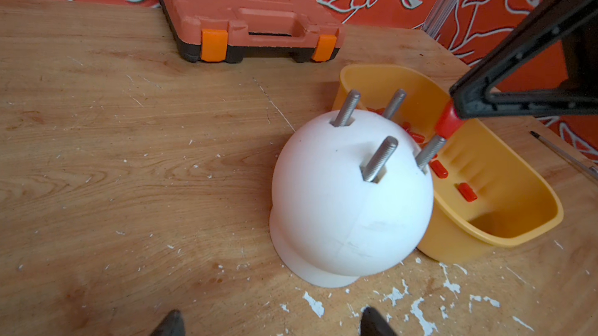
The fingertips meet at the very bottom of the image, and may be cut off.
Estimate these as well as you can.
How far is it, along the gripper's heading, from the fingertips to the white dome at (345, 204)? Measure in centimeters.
The along-axis distance from the fingertips to the white dome at (345, 204) works out to 7.4 cm.
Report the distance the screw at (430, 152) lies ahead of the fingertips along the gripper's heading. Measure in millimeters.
To be level with the screw at (430, 152), the gripper must still advance 92 mm.
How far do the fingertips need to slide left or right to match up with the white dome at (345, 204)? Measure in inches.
With respect to the gripper tips, the lateral displacement of the white dome at (345, 204) is 1.7 in to the right.
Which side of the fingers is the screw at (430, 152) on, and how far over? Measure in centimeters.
The side-to-side move that centers the gripper on the screw at (430, 152) is 9.7 cm to the right.
